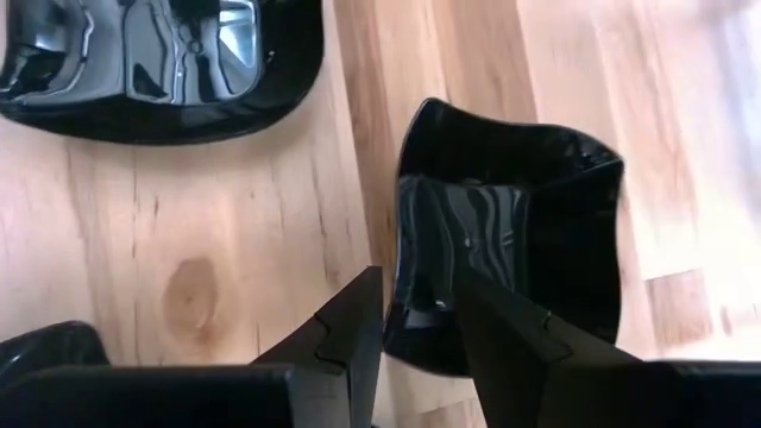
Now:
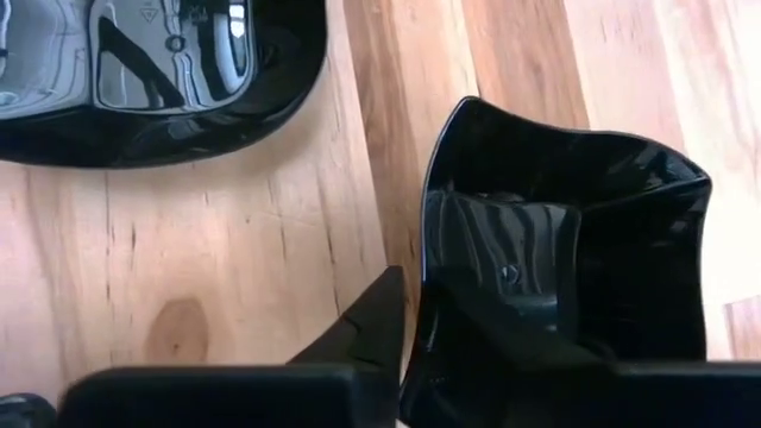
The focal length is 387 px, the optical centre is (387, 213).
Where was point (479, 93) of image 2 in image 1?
[448, 97]
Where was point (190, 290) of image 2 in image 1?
[203, 253]
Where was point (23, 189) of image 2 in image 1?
[64, 163]
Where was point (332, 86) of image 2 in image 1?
[325, 87]
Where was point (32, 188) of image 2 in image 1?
[72, 162]
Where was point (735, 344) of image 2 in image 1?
[656, 319]
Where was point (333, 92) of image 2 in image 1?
[326, 92]
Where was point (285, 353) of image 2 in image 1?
[281, 308]
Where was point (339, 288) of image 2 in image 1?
[328, 255]
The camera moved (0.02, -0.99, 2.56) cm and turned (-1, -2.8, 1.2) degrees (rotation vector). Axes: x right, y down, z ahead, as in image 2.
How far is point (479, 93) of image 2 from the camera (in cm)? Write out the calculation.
Match in image 1: (448, 97)
Lens distortion: small
Corrected for the turn = (448, 97) rotated by (1, 2.8, -1.2) degrees = (465, 87)
Shift in x = 465 - 479 = -14 px
Pixels from centre = 465 - 387 = 78 px
Depth = (focal length * move right - pixels from centre * move ahead) / shift = (387 * 0.02 - 78 * 2.56) / (-14) = (7.74 - 199.68) / (-14) = -191.94 / (-14) = 13.7 cm
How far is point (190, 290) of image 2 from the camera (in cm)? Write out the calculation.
Match in image 1: (203, 253)
Lens distortion: small
Corrected for the turn = (203, 253) rotated by (1, 2.8, -1.2) degrees = (227, 249)
Shift in y = 249 - 290 = -41 px
Pixels from centre = 249 - 213 = 36 px
Depth = (focal length * move down - pixels from centre * move ahead) / shift = (387 * (-0.99) - 36 * 2.56) / (-41) = (-383.13 - 92.16) / (-41) = -475.29 / (-41) = 11.6 cm
